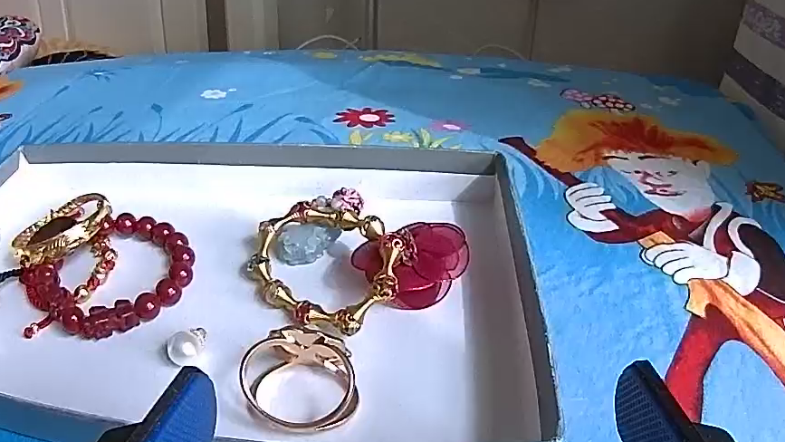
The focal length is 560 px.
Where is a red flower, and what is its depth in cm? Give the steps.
Pixel: (360, 116)
Edges: (334, 118), (394, 118)
Apparent size = 394 − 334 = 60 px
True size ≈ 4.2 cm
Depth = focal length × true size / apparent size = 560 × 4.2 / 60 = 39.2 cm
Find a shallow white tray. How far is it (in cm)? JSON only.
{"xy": [456, 386], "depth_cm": 20.4}
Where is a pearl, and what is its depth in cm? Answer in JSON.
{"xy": [185, 345], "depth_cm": 20.6}
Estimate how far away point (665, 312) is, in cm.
24.2
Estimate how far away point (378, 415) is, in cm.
19.2
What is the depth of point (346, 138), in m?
0.36
